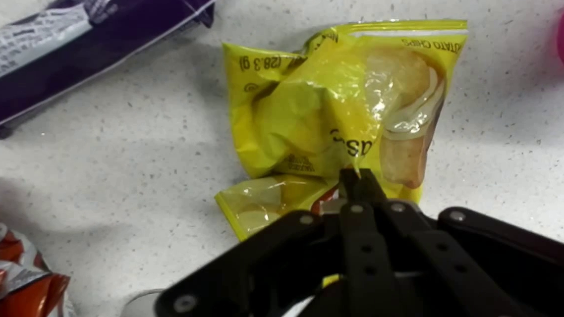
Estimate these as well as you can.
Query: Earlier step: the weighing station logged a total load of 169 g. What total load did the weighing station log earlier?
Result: The weighing station logged a total load of 169 g.
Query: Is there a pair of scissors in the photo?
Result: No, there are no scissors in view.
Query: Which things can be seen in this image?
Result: In view are a yellow chip bag, a dark purple wrapper, an orange-red and silvery wrapper, a black gripper, a bit of something pink and a partly visible rounded silvery or pale item.
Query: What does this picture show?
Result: A black gripper is over a crumpled yellow potato chip bag on a speckled light surface, with other items partly in view around it.
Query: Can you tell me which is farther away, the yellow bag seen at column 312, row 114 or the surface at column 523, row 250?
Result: The yellow bag seen at column 312, row 114, it's more distant.
